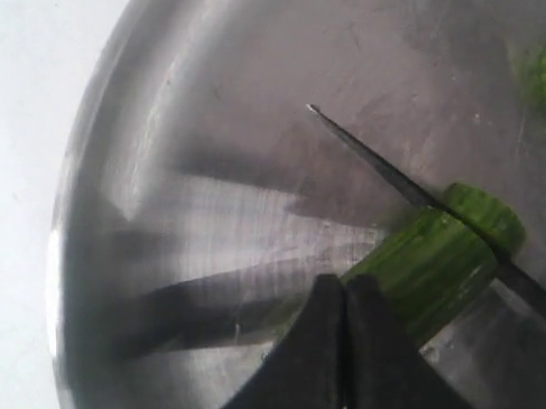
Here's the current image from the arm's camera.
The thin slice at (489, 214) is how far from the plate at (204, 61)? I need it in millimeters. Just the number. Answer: 83
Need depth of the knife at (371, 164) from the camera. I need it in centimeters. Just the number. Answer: 15.3
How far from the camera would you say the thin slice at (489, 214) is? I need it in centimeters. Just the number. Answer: 13.4
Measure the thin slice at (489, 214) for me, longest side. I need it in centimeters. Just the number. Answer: 2.2
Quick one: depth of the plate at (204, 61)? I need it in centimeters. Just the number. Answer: 14.7
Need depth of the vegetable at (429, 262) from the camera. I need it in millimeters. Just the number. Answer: 127
